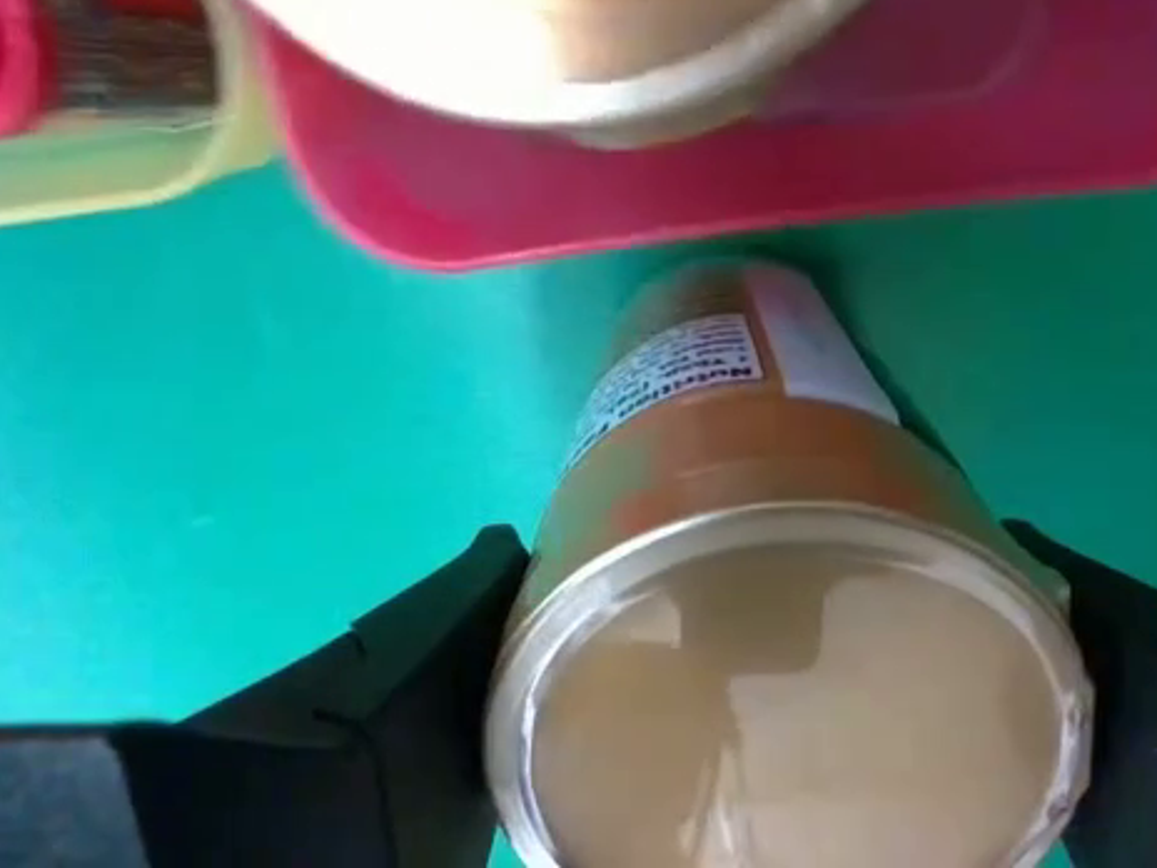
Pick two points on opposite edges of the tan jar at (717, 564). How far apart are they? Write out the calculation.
Physical size ~ 5.0 cm
Edges: (532, 564), (1041, 564)
Apparent size = 1041 - 532 = 509 px
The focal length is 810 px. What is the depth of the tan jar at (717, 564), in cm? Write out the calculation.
Distance = focal length * physical size / apparent size = 810 * 5.0 / 509 = 8.0 cm
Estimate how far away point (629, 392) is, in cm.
10.9
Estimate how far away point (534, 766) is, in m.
0.08
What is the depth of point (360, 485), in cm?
20.1
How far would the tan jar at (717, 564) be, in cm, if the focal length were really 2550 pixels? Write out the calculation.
Distance = focal length * physical size / apparent size = 2550 * 5.0 / 509 = 25.0 cm
